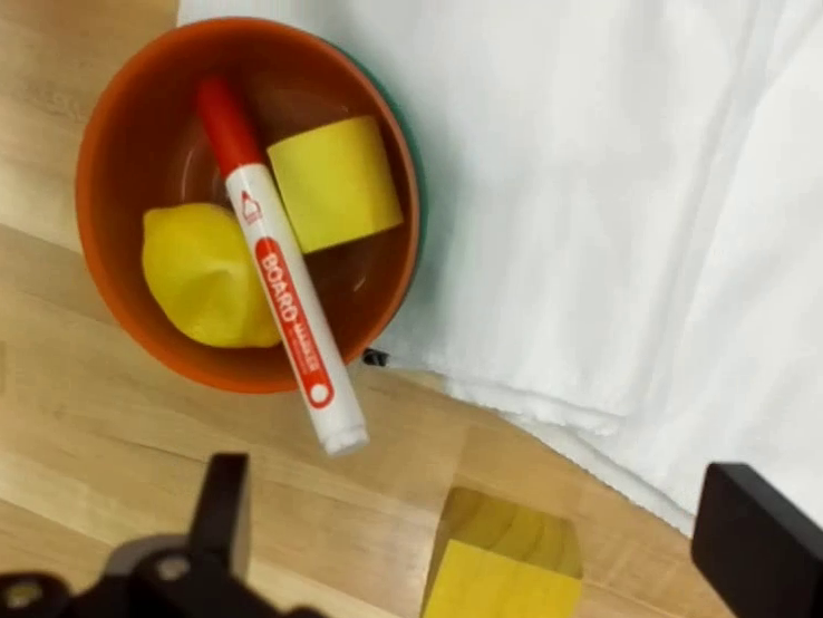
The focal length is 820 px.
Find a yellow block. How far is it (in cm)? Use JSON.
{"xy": [500, 609], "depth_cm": 30.5}
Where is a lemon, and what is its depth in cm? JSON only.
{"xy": [200, 274], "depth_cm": 27.8}
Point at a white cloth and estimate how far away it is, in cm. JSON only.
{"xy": [583, 166], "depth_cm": 29.5}
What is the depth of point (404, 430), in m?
0.344
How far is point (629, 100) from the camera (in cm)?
28.6
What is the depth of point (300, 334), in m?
0.259
